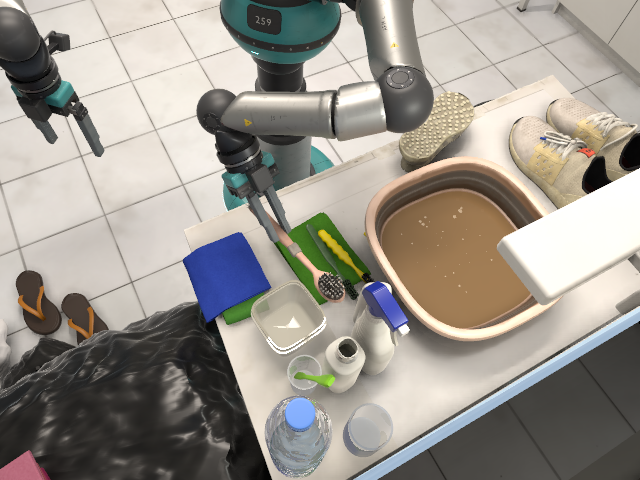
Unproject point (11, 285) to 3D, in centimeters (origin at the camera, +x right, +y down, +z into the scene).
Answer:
(-104.2, 15.4, 170.8)

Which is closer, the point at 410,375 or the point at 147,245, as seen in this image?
the point at 410,375

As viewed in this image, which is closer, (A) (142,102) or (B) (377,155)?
(B) (377,155)

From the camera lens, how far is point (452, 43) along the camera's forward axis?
239.5 centimetres

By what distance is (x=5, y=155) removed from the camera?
1.96 metres

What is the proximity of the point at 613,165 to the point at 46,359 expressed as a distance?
1.57 metres

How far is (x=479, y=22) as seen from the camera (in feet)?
8.13

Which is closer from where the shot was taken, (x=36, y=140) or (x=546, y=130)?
(x=546, y=130)

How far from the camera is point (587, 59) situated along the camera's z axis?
2.39 meters

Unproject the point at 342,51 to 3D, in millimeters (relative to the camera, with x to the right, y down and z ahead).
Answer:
(104, -869, 2332)

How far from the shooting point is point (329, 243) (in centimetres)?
100.5

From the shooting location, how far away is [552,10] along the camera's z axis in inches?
99.68

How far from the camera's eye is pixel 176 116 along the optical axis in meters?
2.10

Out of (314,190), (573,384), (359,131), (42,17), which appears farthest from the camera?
(42,17)

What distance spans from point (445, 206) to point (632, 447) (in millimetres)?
1134

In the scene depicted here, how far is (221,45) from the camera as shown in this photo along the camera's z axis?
7.585 feet

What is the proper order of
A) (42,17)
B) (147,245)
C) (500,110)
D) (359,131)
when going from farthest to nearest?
(42,17) → (147,245) → (500,110) → (359,131)

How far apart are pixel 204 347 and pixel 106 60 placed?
170.3 cm

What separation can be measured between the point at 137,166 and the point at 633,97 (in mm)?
2176

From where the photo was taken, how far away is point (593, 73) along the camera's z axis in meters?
2.34

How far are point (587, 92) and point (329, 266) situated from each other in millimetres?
1896

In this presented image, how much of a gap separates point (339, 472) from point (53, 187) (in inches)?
63.06

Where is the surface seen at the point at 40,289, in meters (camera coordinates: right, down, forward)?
(-0.923, 0.163, 1.670)
